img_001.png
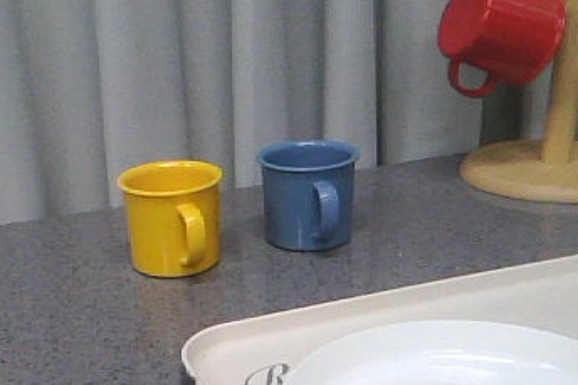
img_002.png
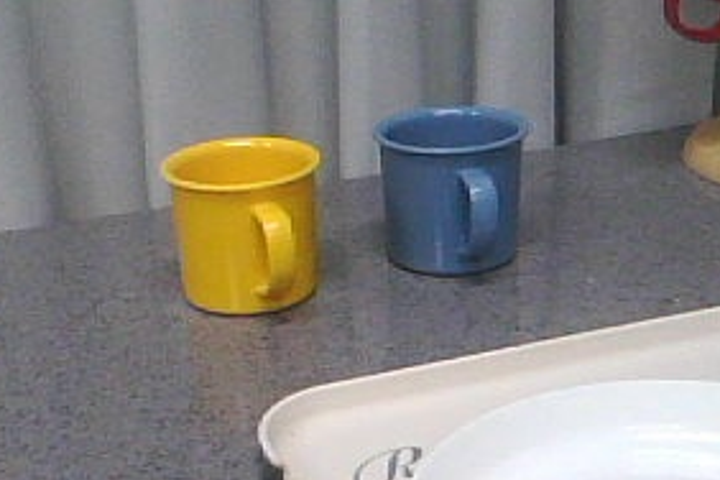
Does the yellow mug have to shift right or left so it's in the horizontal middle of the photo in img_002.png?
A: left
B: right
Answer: B
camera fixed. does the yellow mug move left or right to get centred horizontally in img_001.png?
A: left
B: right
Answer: B
